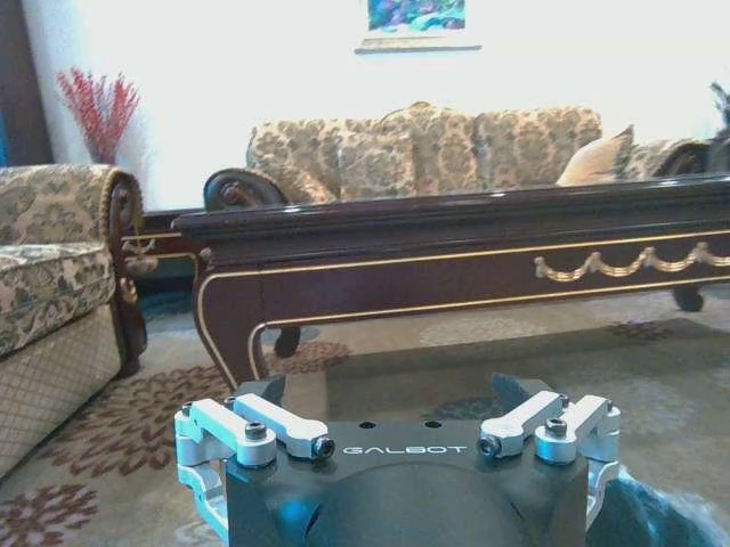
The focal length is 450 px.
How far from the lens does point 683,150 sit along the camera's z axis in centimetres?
202.3

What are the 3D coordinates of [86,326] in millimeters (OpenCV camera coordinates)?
(-737, 122, 1170)

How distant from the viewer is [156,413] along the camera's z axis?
1.169 metres

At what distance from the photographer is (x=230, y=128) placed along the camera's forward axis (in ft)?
8.768

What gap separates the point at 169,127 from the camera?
2632 mm

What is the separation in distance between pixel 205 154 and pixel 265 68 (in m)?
0.615

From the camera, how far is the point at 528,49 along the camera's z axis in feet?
9.141

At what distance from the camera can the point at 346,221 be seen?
2.471 feet

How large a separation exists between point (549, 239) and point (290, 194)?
1.374 metres

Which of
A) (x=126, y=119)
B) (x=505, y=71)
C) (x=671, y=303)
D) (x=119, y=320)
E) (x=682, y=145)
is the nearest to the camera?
(x=119, y=320)

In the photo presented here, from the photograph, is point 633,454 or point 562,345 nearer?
point 633,454

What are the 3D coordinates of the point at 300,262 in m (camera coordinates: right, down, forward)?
(-0.115, -0.030, 0.777)

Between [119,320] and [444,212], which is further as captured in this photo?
[119,320]

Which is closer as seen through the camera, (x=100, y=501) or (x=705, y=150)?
(x=100, y=501)

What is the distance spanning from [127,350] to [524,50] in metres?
2.763

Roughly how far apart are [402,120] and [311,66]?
656mm

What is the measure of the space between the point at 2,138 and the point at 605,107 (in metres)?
3.444

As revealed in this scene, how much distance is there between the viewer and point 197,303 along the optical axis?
0.769m

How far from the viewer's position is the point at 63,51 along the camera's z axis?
2501 mm

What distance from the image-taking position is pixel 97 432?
1.087m

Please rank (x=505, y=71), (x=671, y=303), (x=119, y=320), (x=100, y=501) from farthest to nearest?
(x=505, y=71) → (x=671, y=303) → (x=119, y=320) → (x=100, y=501)

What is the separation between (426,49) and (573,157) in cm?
109.3

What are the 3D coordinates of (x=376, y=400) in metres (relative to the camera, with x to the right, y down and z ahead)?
(0.025, 0.311, 1.158)
